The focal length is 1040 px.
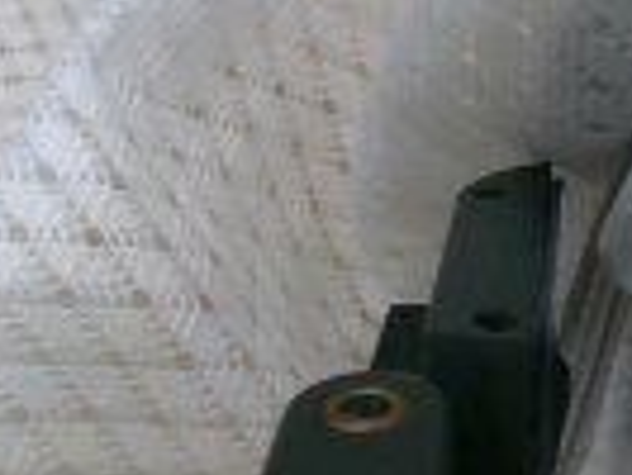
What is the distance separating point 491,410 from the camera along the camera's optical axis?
0.258 feet

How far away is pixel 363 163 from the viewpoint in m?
0.157

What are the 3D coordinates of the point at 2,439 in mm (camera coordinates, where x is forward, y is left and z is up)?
(147, 39, -26)

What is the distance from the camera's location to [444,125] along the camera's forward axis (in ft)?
0.409

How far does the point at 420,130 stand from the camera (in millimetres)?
129

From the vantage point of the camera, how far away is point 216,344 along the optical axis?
5.98 inches

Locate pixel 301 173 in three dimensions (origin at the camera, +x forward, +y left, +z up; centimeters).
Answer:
(16.6, 0.1, 1.0)

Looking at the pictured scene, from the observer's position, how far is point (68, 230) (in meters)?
0.164

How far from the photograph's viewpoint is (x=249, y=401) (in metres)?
0.147

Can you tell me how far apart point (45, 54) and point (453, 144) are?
0.289 feet

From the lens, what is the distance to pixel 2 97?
0.601 ft

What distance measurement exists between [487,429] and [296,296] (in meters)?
0.076

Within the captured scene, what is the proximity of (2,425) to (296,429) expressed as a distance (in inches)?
3.32

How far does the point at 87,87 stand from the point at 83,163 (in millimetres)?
15

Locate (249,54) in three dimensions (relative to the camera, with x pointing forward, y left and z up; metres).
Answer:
(0.177, 0.010, 0.030)

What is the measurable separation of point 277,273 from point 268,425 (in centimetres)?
2.4

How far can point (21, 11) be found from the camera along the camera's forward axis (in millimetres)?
195
